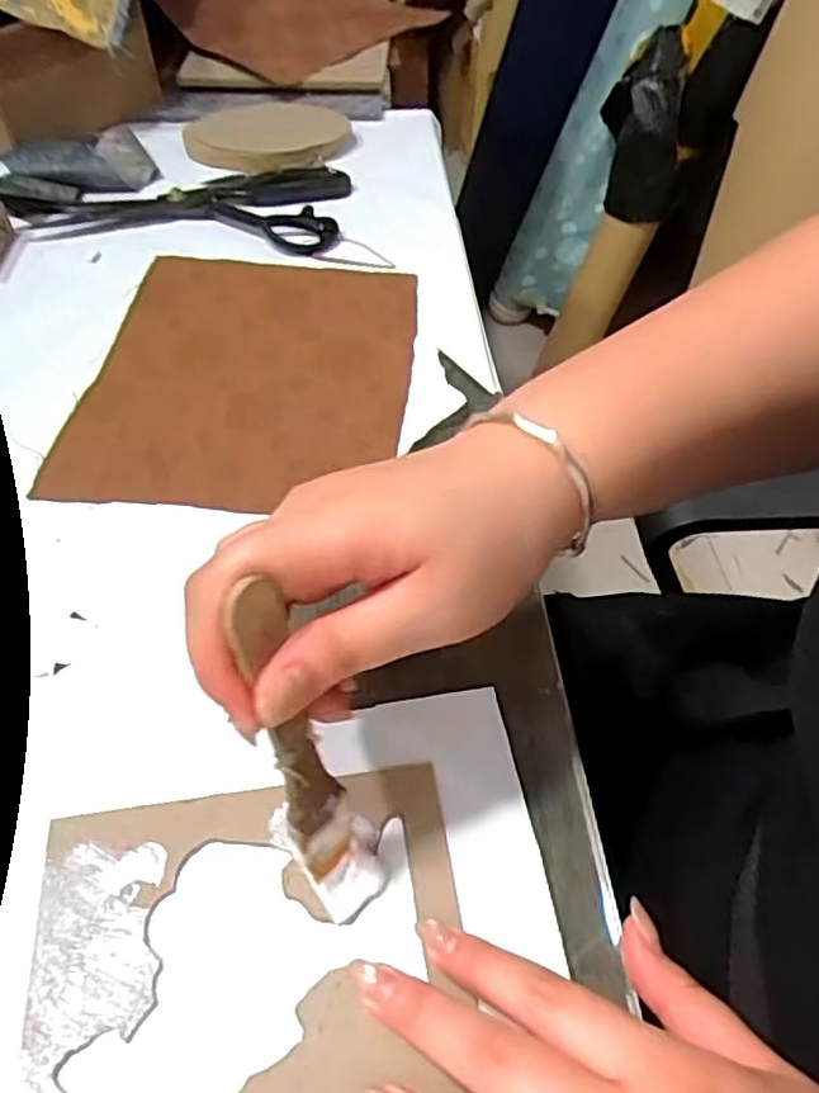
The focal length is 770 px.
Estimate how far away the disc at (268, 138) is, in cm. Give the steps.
Edge pixels: (185, 148), (351, 126)
Physical span across the line of sight ≈ 14.6 cm
Span in the image = √((351 − 185)² + (148 − 126)²) = 167 px
Depth = focal length × physical span / span in the image = 770 × 14.6 / 167 = 67.3 cm
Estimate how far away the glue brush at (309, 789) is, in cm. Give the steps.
Edge pixels: (230, 594), (357, 915)
Physical span across the line of sight ≈ 11.5 cm
Span in the image = √((357 − 230)² + (915 − 594)²) = 345 px
Depth = focal length × physical span / span in the image = 770 × 11.5 / 345 = 25.7 cm
